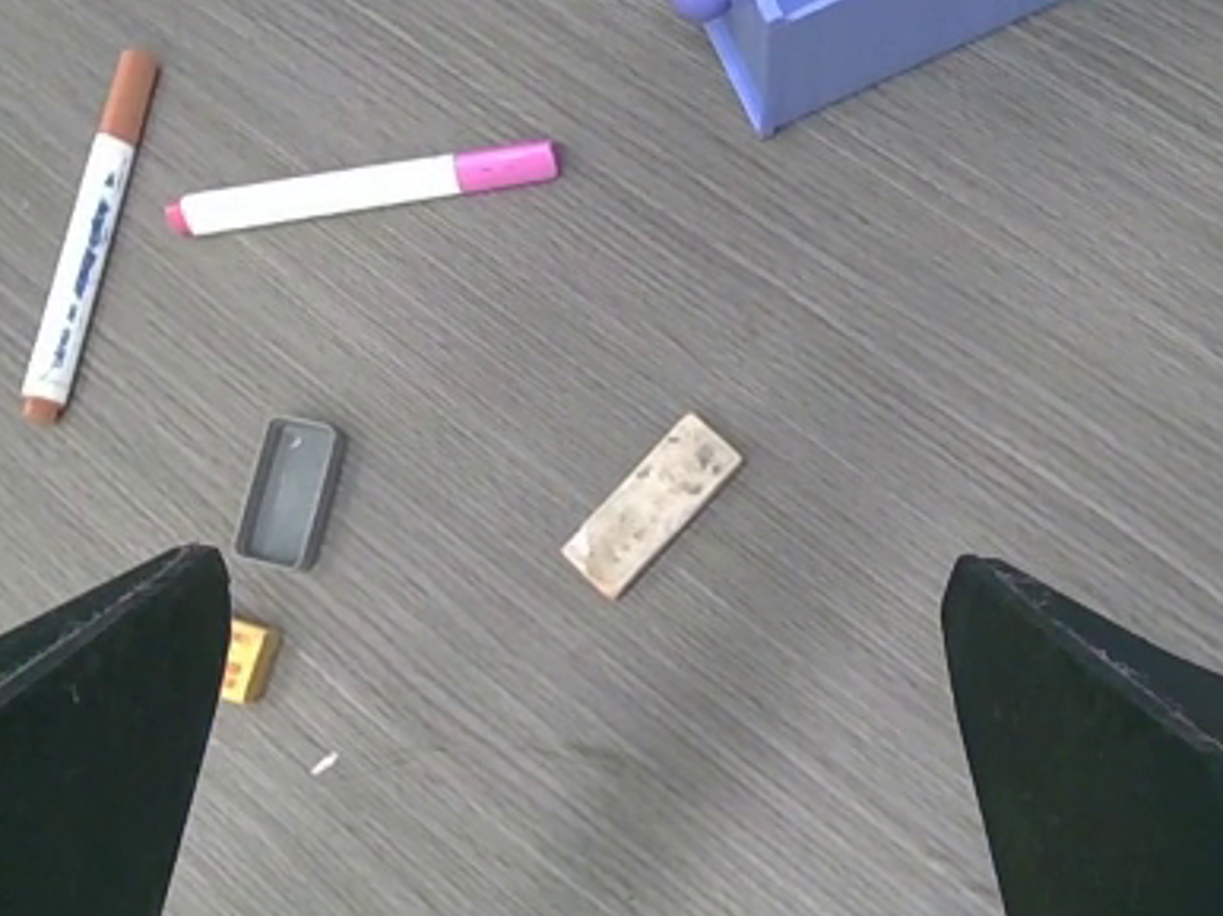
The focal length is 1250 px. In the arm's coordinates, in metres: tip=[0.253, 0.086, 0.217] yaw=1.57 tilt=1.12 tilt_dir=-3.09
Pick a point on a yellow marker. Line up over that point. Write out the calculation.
Yellow marker: at (251, 654)
Going straight down, the gripper lands at: (673, 671)
Error right in the image ≈ -0.119 m
Error up in the image ≈ 0.005 m
Image right, in the arm's axes = (cos(yaw), sin(yaw)) = (cos(1.57), sin(1.57)) = (0.001, 1.000)
Image up, in the arm's axes = (-sin(yaw), cos(yaw)) = (-1.000, 0.001)
Move = error right * image right + error up * image up = -0.119 * (0.001, 1.000) + 0.005 * (-1.000, 0.001) = (-0.005, -0.119) m
Goal = tip + move = (0.253, 0.086) + (-0.005, -0.119) = (0.248, -0.033) m
Length of the move = sqrt((-0.005)^2 + (-0.119)^2) = 0.119 m
Lined up to begin with (within 0.02 m)? 0.119 >= 0.02, so no
